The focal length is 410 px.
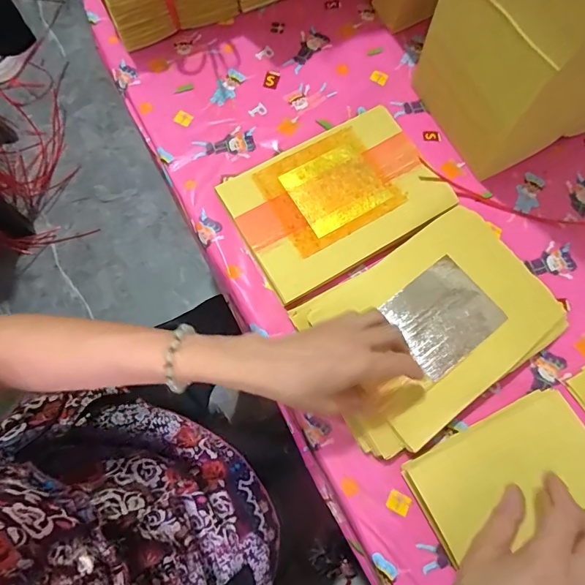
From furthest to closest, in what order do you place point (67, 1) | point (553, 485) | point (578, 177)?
point (67, 1)
point (578, 177)
point (553, 485)

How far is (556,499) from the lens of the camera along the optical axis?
306 mm

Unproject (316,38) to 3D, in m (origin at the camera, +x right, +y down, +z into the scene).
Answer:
(0.033, -0.342, 0.557)

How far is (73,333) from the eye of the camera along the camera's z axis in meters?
0.320

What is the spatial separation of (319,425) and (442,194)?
29.2 cm

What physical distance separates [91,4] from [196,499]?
2.163 feet

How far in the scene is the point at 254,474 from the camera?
0.554m

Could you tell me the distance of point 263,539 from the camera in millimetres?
514

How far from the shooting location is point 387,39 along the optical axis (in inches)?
22.05

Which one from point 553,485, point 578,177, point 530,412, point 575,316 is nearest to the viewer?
point 553,485

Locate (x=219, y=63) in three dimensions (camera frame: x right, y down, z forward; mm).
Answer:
(-97, -304, 549)

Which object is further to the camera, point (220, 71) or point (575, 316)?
point (220, 71)

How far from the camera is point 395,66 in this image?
548 millimetres

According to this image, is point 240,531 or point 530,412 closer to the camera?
point 530,412

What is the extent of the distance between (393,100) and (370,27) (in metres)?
0.121

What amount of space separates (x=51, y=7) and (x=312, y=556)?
1.982 m

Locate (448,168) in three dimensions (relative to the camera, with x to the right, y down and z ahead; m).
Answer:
(0.191, -0.152, 0.507)

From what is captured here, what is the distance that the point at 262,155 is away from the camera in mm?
507

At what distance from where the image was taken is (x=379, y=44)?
1.826 ft

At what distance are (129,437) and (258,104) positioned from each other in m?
0.457

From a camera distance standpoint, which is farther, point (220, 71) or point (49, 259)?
point (49, 259)

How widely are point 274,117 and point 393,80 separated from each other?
0.166m

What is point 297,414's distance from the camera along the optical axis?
0.422 metres
